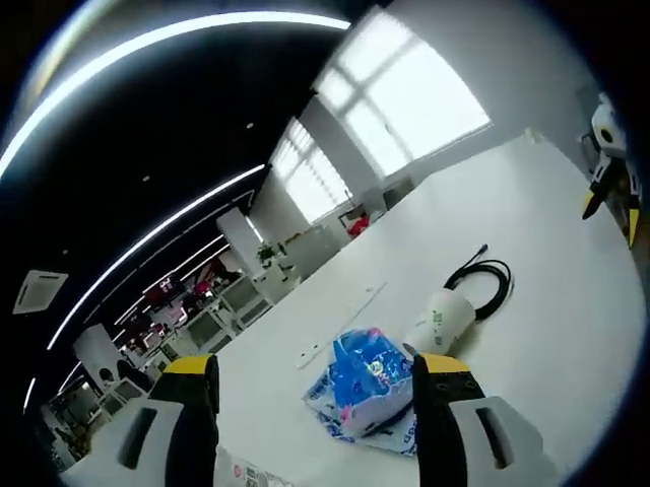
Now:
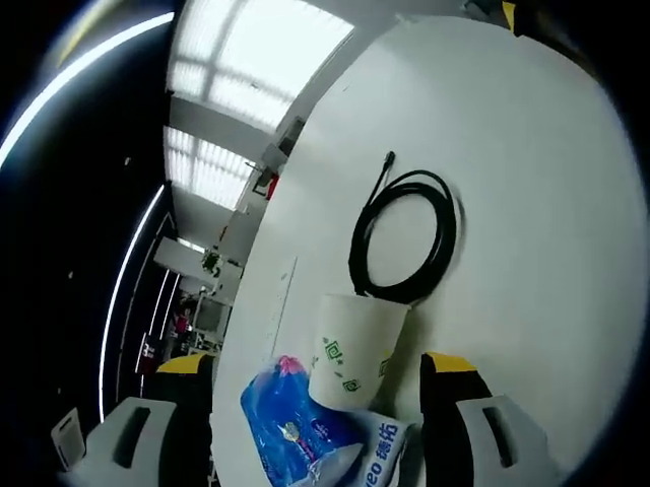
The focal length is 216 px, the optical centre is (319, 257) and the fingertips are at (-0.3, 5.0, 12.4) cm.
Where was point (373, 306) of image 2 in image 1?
[463, 305]
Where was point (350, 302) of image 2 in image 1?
[454, 296]
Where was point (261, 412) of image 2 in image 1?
[353, 353]
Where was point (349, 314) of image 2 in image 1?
[452, 302]
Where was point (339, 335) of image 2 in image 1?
[443, 311]
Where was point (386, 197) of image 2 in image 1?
[474, 268]
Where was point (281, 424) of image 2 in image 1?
[368, 362]
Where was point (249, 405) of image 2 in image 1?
[342, 345]
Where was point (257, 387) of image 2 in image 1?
[351, 338]
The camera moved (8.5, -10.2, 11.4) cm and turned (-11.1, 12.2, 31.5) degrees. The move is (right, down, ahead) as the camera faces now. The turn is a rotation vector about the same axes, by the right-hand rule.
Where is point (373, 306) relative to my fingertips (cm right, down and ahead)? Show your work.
Same point in image 1: (463, 305)
Lens distortion: too large to triangulate
Depth by eye ≈ 12.6 cm
Right of the camera ≈ 3.3 cm
Down from the camera ≈ 3.0 cm
From the fingertips = (right, down, depth) − fingertips = (3.3, 3.0, 12.6) − (-0.3, 5.0, 12.4) = (3.6, -2.0, 0.2) cm
If I closed now, would that point be between the fingertips? no
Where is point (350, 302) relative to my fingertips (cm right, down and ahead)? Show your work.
Same point in image 1: (454, 296)
Lens distortion: too large to triangulate
Depth by eye ≈ 13.0 cm
Right of the camera = (x − centre x) × depth ÷ focal length = (350 − 319) × 13.0 ÷ 216 = 1.9 cm
Down from the camera = (y − centre y) × depth ÷ focal length = (302 − 257) × 13.0 ÷ 216 = 2.7 cm
From the fingertips = (right, down, depth) − fingertips = (1.9, 2.7, 13.0) − (-0.3, 5.0, 12.4) = (2.2, -2.3, 0.6) cm
If I closed now, would that point be between the fingertips? no
